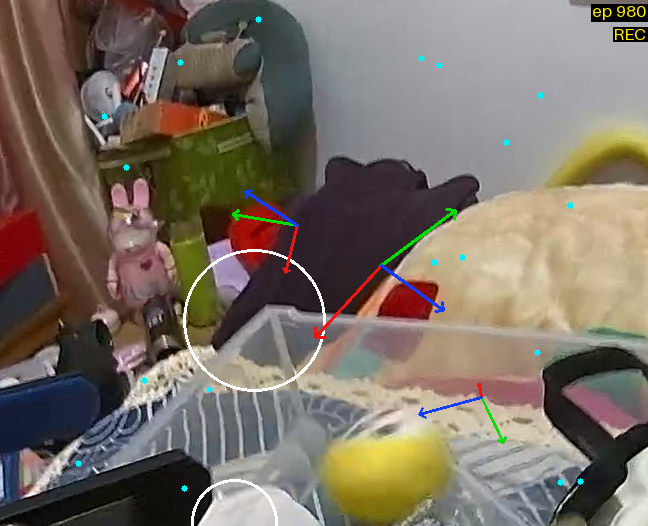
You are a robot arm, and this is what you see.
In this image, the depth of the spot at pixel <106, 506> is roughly 10cm.
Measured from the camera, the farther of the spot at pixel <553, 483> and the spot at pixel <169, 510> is the spot at pixel <553, 483>.
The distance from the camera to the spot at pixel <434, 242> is 67cm.
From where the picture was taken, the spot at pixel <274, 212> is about 116cm away.
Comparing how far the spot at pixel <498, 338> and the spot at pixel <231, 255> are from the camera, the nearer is the spot at pixel <498, 338>.
